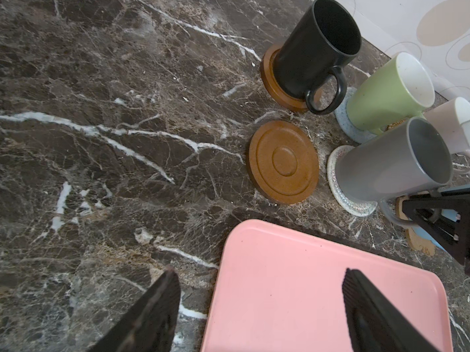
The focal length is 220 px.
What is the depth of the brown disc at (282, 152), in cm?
28.7
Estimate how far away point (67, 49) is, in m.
0.231
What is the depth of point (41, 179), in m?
0.193
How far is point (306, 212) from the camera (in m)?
0.303
